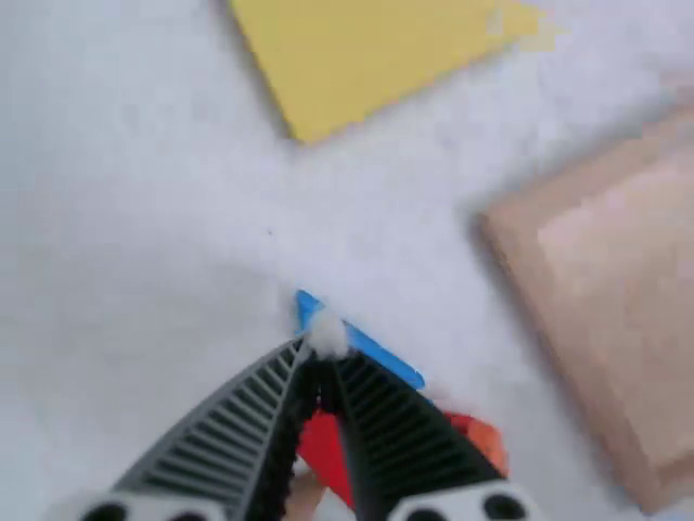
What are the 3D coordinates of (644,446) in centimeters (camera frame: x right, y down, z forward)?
(9.8, 6.1, 16.2)

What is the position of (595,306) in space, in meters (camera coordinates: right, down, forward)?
(0.076, 0.014, 0.149)

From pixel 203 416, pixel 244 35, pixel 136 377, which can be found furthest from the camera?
pixel 136 377

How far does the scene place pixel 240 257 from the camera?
14.5 cm

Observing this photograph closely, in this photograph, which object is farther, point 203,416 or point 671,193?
point 671,193

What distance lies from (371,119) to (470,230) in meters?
0.043

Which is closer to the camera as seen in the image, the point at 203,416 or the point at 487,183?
the point at 203,416

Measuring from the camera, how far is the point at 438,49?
12.2 centimetres

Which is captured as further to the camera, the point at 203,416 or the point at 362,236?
the point at 362,236

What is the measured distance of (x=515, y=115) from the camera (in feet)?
0.446

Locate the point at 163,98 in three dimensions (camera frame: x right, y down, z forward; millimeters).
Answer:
(-50, -44, 133)

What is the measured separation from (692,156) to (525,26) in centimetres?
6.3

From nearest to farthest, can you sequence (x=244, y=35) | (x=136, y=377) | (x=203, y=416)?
1. (x=203, y=416)
2. (x=244, y=35)
3. (x=136, y=377)

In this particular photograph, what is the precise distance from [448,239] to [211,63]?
82 millimetres

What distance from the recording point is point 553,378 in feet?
0.509

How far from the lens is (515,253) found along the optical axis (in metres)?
0.144

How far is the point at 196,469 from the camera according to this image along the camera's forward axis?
83 millimetres

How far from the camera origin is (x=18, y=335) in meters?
0.149

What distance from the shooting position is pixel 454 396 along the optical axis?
6.17 inches

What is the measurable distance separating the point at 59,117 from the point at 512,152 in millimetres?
126

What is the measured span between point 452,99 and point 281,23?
49 mm

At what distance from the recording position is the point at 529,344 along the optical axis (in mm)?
152
